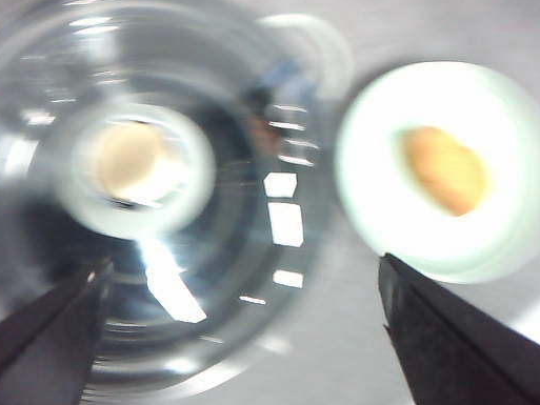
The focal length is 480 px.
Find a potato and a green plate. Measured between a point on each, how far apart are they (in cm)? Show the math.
Potato: at (444, 170), depth: about 40.9 cm
Green plate: at (376, 144), depth: about 46.2 cm
Gap in the image plane: about 5.0 cm
Depth gap = 46.2 - 40.9 = 5.3 cm
Distance = sqrt(gap in the image plane^2 + depth gap^2) = sqrt(5.0^2 + 5.3^2) = 7.3 cm
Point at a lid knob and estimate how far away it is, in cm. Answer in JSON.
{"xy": [128, 166], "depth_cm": 22.5}
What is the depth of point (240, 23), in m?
0.305
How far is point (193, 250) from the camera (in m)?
0.384
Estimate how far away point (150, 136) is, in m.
0.230
